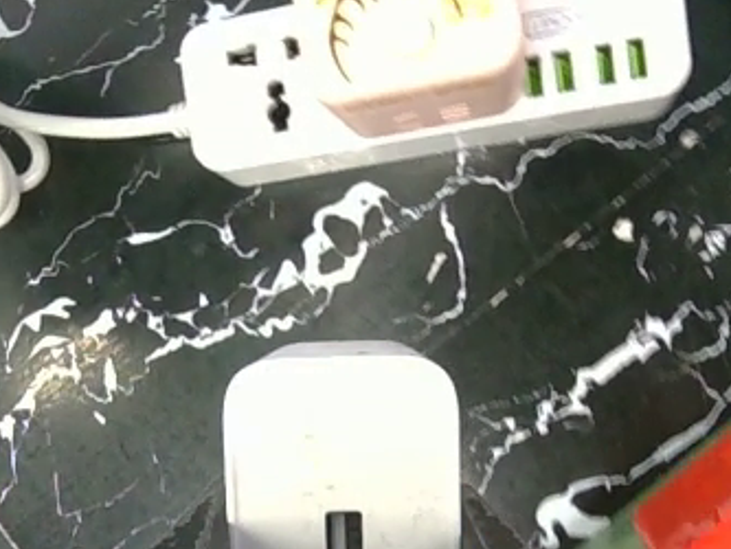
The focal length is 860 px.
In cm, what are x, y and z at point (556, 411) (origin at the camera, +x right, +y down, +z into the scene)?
(6.7, 4.8, 29.7)

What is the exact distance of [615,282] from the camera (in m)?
0.296

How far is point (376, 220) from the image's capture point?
1.021 feet

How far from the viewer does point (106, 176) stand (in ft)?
1.082

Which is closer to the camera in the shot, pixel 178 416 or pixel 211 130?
pixel 211 130

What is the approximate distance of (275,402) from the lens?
0.374 feet

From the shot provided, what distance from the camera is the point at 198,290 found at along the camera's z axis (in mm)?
322

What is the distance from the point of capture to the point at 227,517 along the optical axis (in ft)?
0.375

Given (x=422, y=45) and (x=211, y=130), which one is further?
(x=211, y=130)

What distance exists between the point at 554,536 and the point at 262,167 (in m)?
0.163

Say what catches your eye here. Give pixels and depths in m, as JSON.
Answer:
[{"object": "desk", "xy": [86, 343], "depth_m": 0.329}, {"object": "grey charger plug", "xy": [343, 506], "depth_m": 0.113}, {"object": "white power strip", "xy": [251, 93], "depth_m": 0.289}]

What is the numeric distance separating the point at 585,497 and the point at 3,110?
0.251 metres

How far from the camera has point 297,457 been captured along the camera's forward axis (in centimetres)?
11.4

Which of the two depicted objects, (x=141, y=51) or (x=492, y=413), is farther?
(x=141, y=51)

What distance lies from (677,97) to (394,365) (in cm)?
21.8

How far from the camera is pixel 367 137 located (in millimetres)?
273

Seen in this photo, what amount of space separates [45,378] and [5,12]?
0.461 ft

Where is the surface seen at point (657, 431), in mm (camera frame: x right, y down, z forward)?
(100, 54, 291)
